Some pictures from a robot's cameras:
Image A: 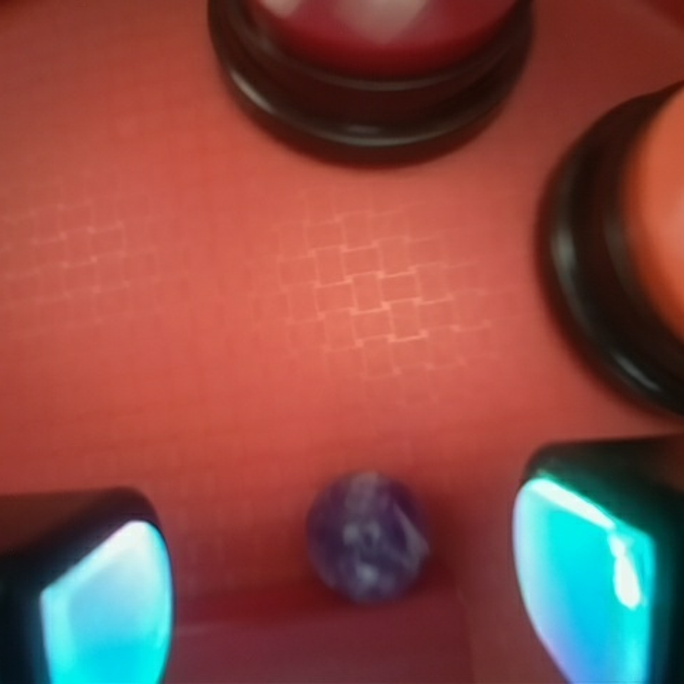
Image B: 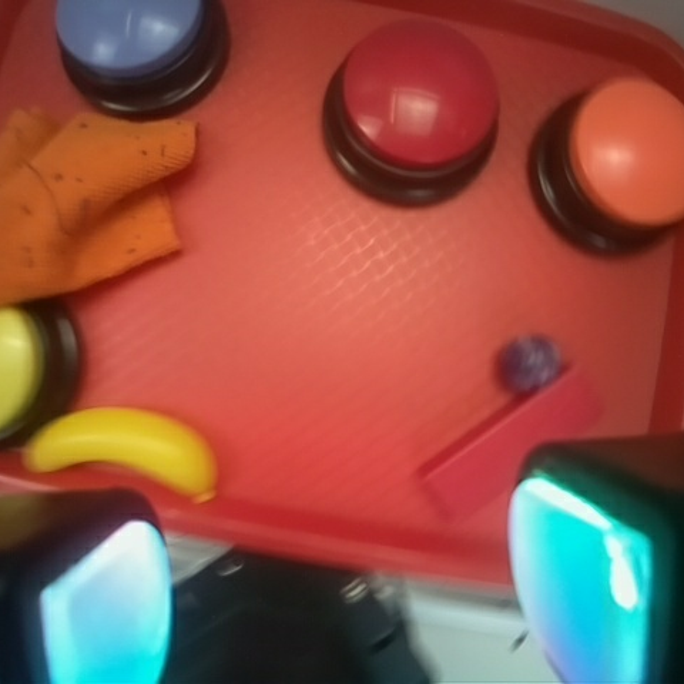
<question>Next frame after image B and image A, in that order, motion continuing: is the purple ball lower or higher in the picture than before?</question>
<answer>lower</answer>
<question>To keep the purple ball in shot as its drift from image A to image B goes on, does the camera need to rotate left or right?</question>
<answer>right</answer>
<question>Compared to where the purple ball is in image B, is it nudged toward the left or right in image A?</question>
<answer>left</answer>
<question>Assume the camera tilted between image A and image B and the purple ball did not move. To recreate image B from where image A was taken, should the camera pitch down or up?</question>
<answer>down</answer>
